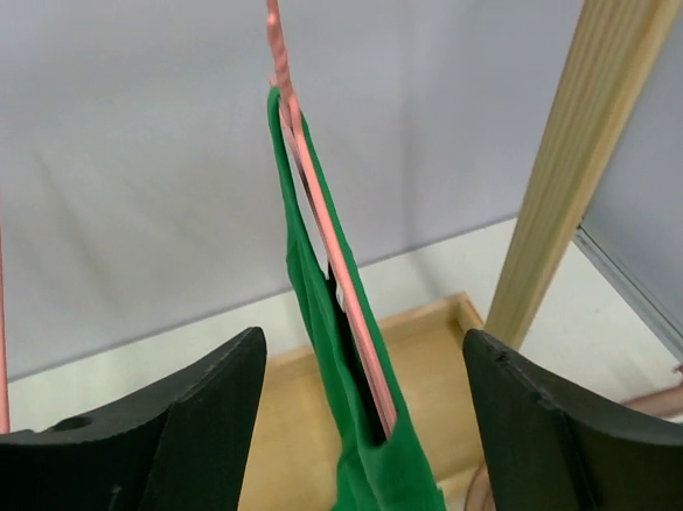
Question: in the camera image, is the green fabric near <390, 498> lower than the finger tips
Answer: Yes.

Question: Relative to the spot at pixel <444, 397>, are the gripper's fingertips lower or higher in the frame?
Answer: The gripper's fingertips are higher in the frame.

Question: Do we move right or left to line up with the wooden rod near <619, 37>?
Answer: From what I can see, right.

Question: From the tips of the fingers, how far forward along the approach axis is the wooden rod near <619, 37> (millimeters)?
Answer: About 155mm along the axis.

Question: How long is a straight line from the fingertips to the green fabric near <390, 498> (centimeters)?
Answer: 6.1cm in a straight line.

